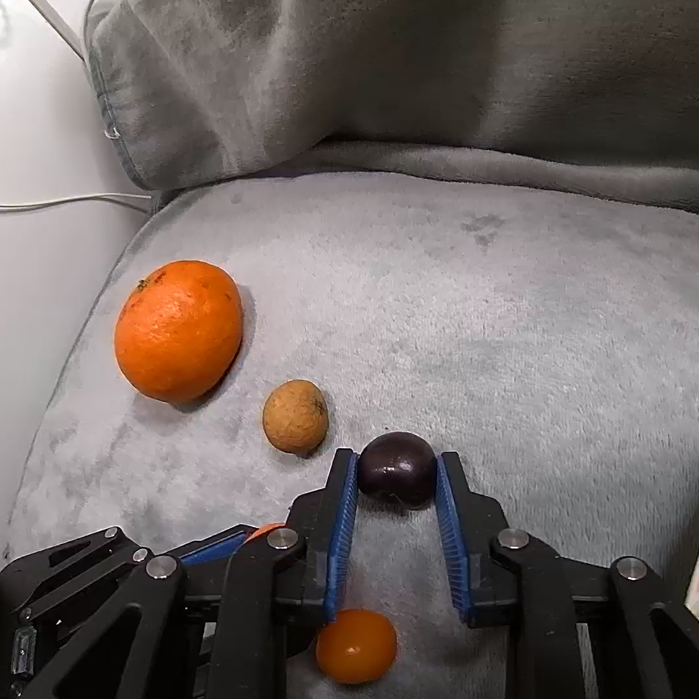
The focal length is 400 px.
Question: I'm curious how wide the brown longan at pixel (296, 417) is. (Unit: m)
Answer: 0.024 meters

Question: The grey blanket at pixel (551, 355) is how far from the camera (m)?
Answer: 0.128 meters

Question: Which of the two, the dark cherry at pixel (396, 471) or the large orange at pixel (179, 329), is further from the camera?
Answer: The large orange

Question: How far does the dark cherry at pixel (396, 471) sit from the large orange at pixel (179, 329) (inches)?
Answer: 4.4 inches

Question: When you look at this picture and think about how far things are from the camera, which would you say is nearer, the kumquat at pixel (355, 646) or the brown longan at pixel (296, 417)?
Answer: The kumquat

